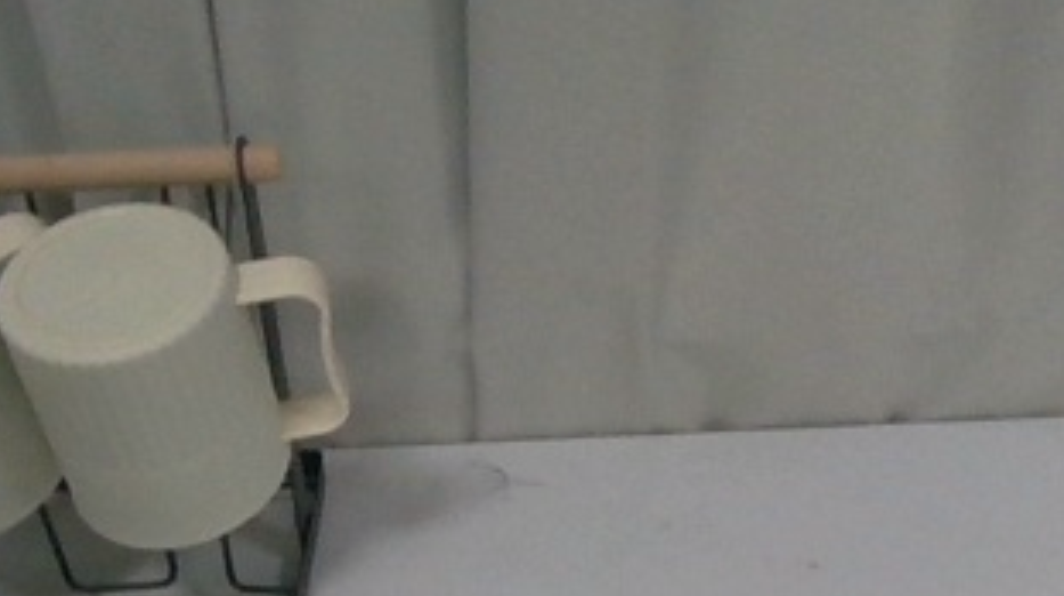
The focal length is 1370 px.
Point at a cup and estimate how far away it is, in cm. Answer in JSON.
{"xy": [131, 344], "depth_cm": 41.7}
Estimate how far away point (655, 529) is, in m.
0.579
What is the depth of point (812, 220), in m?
0.573
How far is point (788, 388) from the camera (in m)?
0.626
